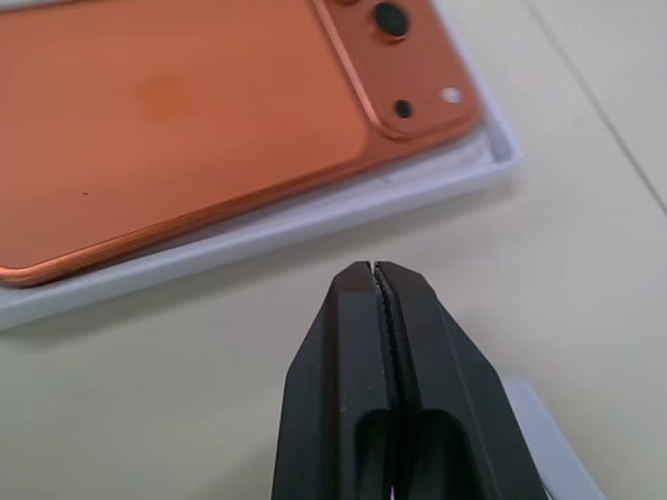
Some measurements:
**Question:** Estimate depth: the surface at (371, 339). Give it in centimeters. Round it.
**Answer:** 7

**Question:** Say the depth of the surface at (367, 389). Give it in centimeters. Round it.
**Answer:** 6

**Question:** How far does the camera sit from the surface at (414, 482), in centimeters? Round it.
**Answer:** 6

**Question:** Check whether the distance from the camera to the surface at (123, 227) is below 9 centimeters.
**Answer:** No.

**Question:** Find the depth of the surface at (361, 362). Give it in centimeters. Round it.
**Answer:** 6

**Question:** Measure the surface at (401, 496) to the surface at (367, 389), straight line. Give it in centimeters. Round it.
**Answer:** 2

